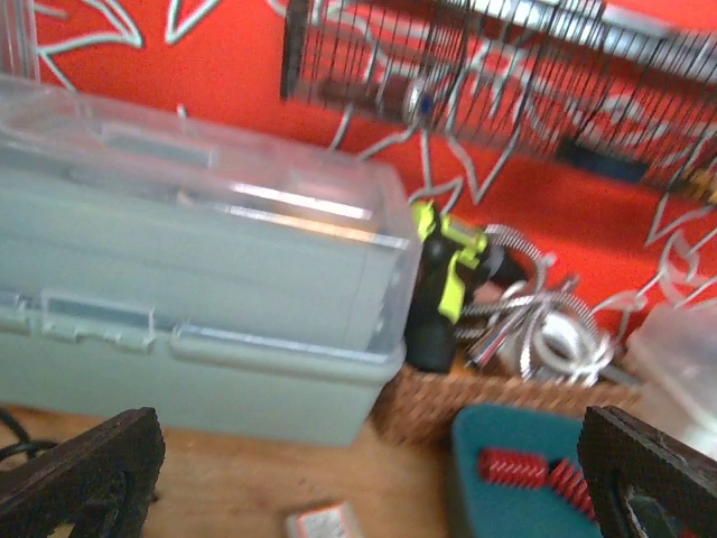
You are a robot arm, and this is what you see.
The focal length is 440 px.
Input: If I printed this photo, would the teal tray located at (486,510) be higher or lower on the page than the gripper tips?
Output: The teal tray located at (486,510) is lower in the photo.
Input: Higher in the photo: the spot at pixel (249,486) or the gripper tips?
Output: The gripper tips are higher in the photo.
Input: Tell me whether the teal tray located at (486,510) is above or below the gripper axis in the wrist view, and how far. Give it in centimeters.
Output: Moving 26.5 cm down aligns it.
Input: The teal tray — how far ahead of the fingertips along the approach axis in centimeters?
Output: 17.3 cm along the approach axis.
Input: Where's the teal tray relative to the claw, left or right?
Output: Right, that's it.
